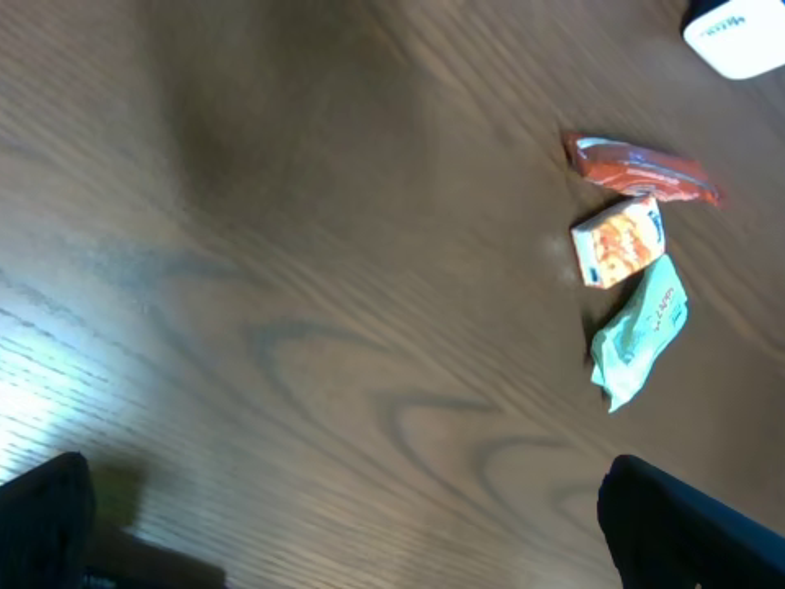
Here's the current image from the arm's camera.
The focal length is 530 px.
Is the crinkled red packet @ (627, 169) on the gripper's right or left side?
Right for the crinkled red packet @ (627, 169).
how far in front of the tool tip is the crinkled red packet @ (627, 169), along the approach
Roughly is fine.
Close to 344 millimeters.
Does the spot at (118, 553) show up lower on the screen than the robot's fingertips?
Yes.
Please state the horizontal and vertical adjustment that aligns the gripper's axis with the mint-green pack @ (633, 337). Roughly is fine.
Move 247 millimeters to the right and 160 millimeters down.
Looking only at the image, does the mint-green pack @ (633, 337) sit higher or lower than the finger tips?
The mint-green pack @ (633, 337) is higher in the image.
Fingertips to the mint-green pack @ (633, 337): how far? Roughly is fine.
I estimate 435 millimeters.
